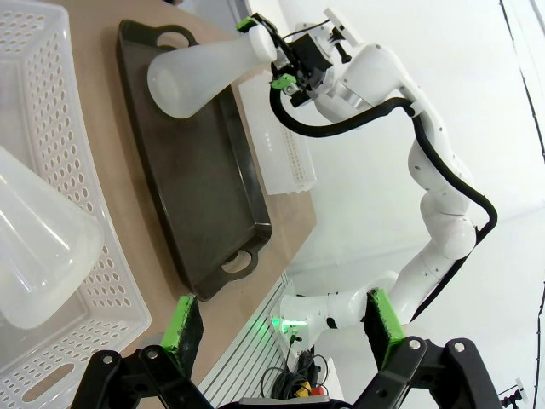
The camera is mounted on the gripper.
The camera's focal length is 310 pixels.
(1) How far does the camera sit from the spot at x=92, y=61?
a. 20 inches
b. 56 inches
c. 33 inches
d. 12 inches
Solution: d
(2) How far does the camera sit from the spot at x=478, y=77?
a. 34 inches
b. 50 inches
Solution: b
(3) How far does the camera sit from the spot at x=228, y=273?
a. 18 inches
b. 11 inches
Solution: a
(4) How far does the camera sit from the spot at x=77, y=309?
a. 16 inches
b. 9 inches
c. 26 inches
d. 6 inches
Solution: b
